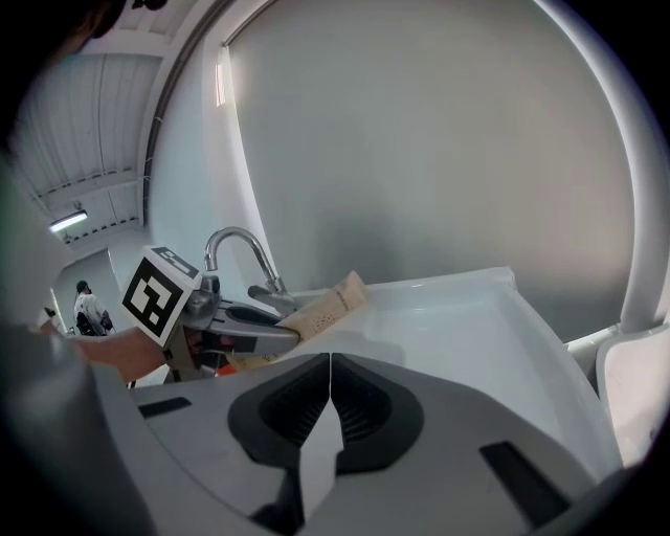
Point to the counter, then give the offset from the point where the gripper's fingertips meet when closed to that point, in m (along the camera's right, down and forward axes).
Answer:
(471, 314), offset (0.245, 0.024, 0.114)

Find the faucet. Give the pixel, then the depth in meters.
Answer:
[258,250], 0.356 meters

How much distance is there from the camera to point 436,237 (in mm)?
372

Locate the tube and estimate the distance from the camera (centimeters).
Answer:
[327, 304], 20.3 centimeters

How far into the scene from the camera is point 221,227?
516 mm

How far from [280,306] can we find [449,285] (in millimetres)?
356

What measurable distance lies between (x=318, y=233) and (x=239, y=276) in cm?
35.5

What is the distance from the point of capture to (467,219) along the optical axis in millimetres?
322

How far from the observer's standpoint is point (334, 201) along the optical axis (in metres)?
0.461

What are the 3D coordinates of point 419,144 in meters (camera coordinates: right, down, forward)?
(0.214, -0.320, 0.312)

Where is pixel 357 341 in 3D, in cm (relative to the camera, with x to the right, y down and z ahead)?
(4.0, 12.7, 26.7)

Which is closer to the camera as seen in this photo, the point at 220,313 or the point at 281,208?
the point at 220,313

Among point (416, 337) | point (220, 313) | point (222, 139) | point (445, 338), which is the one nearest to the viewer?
point (220, 313)

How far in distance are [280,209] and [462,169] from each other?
58.8 cm

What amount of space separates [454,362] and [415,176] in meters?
0.410

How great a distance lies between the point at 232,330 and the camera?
0.132m

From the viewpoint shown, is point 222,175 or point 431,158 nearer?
point 431,158

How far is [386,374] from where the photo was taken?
2.76 inches

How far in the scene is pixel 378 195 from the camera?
40.3cm

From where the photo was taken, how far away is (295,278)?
0.637 m
